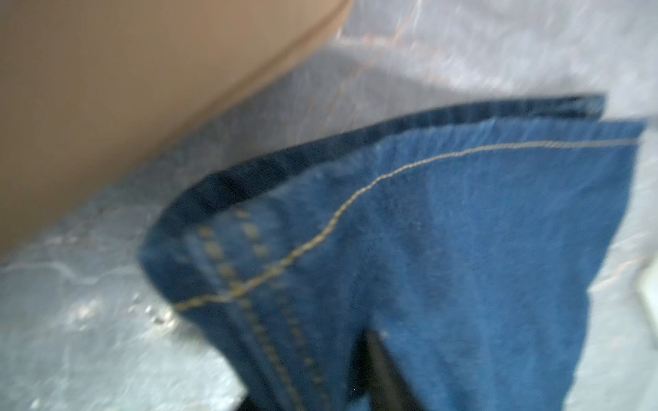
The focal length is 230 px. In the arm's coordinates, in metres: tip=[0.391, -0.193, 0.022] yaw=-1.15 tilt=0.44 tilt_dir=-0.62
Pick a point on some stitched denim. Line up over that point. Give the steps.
Stitched denim: at (463, 249)
Spot straight below the gripper: (316, 315)
Error right in the image: about 0.073 m
Error up in the image: about 0.024 m
Image right, in the arm's axes = (cos(yaw), sin(yaw)) = (cos(-1.15), sin(-1.15)) = (0.408, -0.913)
Image up, in the arm's axes = (-sin(yaw), cos(yaw)) = (0.913, 0.408)
Move = error right * image right + error up * image up = 0.073 * (0.408, -0.913) + 0.024 * (0.913, 0.408) = (0.052, -0.057) m
Target = tip + move = (0.391, -0.193) + (0.052, -0.057) = (0.443, -0.250) m
Distance to move = sqrt(0.052^2 + (-0.057)^2) = 0.077 m
Already lined up (within 0.02 m)? 0.077 >= 0.02, so no
